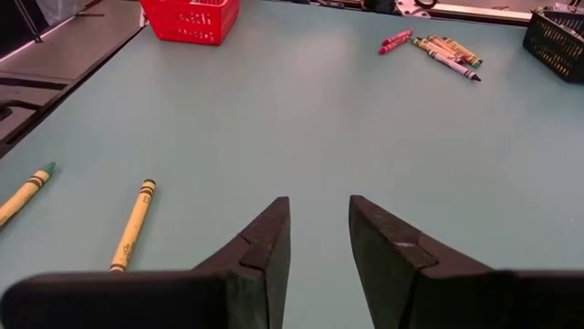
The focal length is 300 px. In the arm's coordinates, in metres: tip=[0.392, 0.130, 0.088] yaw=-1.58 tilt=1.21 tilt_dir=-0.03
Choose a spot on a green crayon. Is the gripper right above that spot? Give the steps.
Green crayon: pixel (26, 191)
Spot straight below the gripper: (299, 313)
Error right in the picture ≈ -0.191 m
Error up in the picture ≈ 0.068 m
Picture right, in the arm's axes = (cos(yaw), sin(yaw)) = (cos(-1.58), sin(-1.58)) = (-0.009, -1.000)
Picture up, in the arm's axes = (-sin(yaw), cos(yaw)) = (1.000, -0.009)
Move = error right * picture right + error up * picture up = -0.191 * (-0.009, -1.000) + 0.068 * (1.000, -0.009) = (0.070, 0.190) m
Target = tip + move = (0.392, 0.130) + (0.070, 0.190) = (0.462, 0.320) m
Distance to move = sqrt(0.070^2 + 0.190^2) = 0.202 m
Lined up (within 0.02 m)? 0.202 >= 0.02, so no
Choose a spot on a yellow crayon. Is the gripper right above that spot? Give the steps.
Yellow crayon: pixel (134, 224)
Spot straight below the gripper: (299, 313)
Error right in the picture ≈ -0.109 m
Error up in the picture ≈ 0.048 m
Picture right, in the arm's axes = (cos(yaw), sin(yaw)) = (cos(-1.58), sin(-1.58)) = (-0.009, -1.000)
Picture up, in the arm's axes = (-sin(yaw), cos(yaw)) = (1.000, -0.009)
Move = error right * picture right + error up * picture up = -0.109 * (-0.009, -1.000) + 0.048 * (1.000, -0.009) = (0.049, 0.109) m
Target = tip + move = (0.392, 0.130) + (0.049, 0.109) = (0.441, 0.239) m
Distance to move = sqrt(0.049^2 + 0.109^2) = 0.120 m
Lined up (within 0.02 m)? 0.120 >= 0.02, so no
